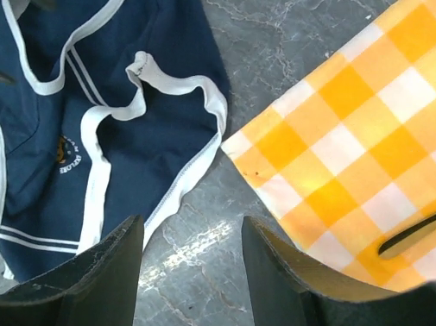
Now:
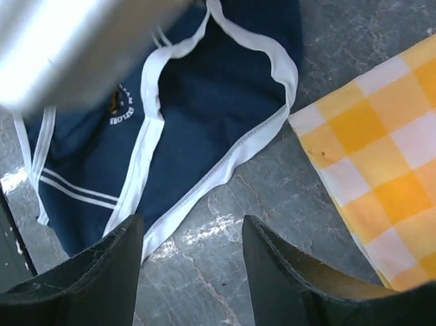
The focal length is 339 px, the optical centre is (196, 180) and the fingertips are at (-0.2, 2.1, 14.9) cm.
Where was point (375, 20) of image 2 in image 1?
[280, 50]
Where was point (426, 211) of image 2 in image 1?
[353, 211]
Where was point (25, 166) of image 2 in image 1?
out of view
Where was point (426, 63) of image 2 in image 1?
[327, 83]
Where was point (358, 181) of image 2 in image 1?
[291, 193]
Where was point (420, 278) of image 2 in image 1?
[362, 272]
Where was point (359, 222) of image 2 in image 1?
[298, 230]
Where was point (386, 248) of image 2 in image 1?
[325, 250]
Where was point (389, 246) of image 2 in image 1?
[328, 247]
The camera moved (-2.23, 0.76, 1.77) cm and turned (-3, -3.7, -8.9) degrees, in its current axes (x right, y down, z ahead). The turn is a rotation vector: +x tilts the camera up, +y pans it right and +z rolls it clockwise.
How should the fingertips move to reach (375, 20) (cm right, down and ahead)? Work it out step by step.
Match in image 1: (280, 50)
Lens distortion: small
Corrected for the turn = (280, 50) rotated by (3, 3.7, 8.9) degrees = (327, 43)
Shift in x = 327 - 375 = -48 px
Pixels from centre = 327 - 196 = 131 px
Depth = (focal length * move right - pixels from centre * move ahead) / shift = (339 * (-2.23) - 131 * 1.77) / (-48) = (-755.97 - 231.87) / (-48) = -987.84 / (-48) = 20.6 cm
Right of the camera ≈ 11.0 cm
Down from the camera ≈ -9.9 cm
Offset = (right, down, depth) - fingertips = (11.0, -9.9, 20.6) - (-0.2, 2.1, 14.9) = (11.2, -12.0, 5.7) cm
Would the fingertips close on that exact spot? no
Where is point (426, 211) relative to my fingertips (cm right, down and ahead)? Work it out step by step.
Match in image 1: (353, 211)
Lens distortion: small
Corrected for the turn = (353, 211) rotated by (3, 3.7, 8.9) degrees = (374, 220)
Shift in x = 374 - 426 = -52 px
Pixels from centre = 374 - 196 = 178 px
Depth = (focal length * move right - pixels from centre * move ahead) / shift = (339 * (-2.23) - 178 * 1.77) / (-52) = (-755.97 - 315.06) / (-52) = -1071.03 / (-52) = 20.6 cm
Right of the camera = (x - centre x) * depth / focal length = (426 - 196) * 20.6 / 339 = 14.0 cm
Down from the camera = (y - centre y) * depth / focal length = (211 - 180) * 20.6 / 339 = 1.9 cm
Offset = (right, down, depth) - fingertips = (14.0, 1.9, 20.6) - (-0.2, 2.1, 14.9) = (14.2, -0.2, 5.7) cm
Would the fingertips close on that exact spot? no
